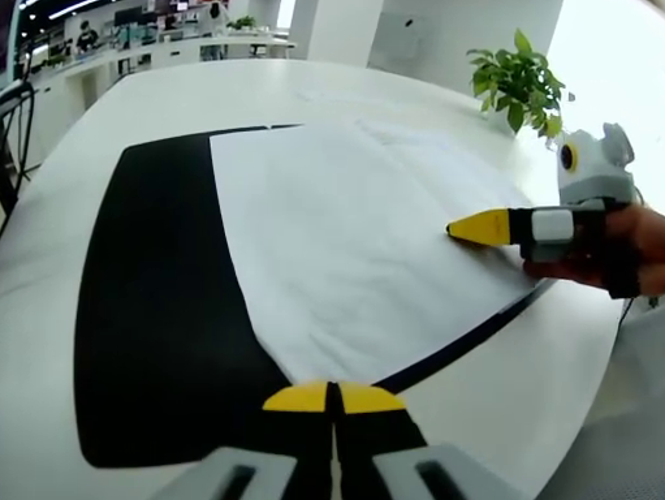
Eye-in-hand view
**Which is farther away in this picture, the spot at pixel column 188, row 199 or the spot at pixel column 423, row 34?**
spot at pixel column 423, row 34

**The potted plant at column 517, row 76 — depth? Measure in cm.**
59.9

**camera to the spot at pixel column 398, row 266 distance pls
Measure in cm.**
17.9

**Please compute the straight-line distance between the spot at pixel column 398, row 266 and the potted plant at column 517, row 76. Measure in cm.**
90.2

